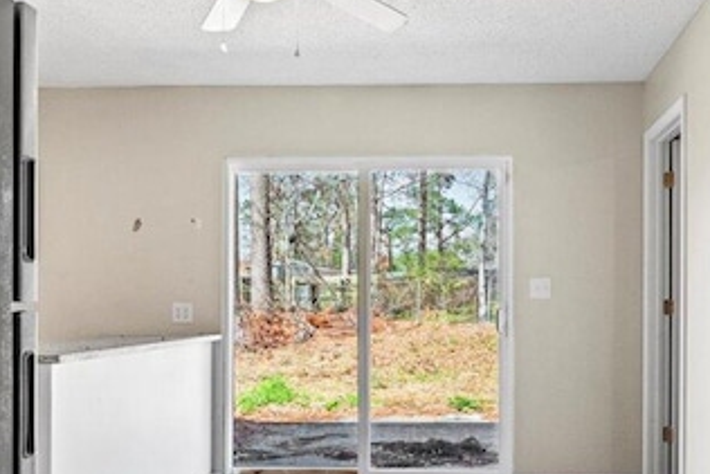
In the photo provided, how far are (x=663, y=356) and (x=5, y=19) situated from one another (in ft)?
12.0

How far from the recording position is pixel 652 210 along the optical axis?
13.1 ft

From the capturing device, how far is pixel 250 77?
4433mm

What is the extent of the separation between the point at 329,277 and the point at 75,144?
1.71m

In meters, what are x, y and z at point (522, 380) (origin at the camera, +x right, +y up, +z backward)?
(0.98, -0.84, -4.16)

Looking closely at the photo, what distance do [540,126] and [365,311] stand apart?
1.50 m

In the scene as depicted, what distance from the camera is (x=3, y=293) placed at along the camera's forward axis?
47.3 inches

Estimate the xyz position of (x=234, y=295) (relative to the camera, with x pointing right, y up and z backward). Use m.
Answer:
(-0.70, -0.36, -4.58)

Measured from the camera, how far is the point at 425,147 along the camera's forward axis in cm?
439

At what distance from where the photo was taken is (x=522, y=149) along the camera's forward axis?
4293 millimetres

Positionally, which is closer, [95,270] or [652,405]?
[652,405]

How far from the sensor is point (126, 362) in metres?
3.42

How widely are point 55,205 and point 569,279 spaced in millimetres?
3105

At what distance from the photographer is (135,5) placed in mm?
3427

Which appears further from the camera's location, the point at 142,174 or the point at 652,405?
the point at 142,174

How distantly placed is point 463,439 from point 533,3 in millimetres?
2480

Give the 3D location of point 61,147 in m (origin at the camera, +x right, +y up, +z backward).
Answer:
(-1.72, 0.51, -4.78)

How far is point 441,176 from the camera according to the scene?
4.45 m

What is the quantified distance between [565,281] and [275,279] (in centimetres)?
173

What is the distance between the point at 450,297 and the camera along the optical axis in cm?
436
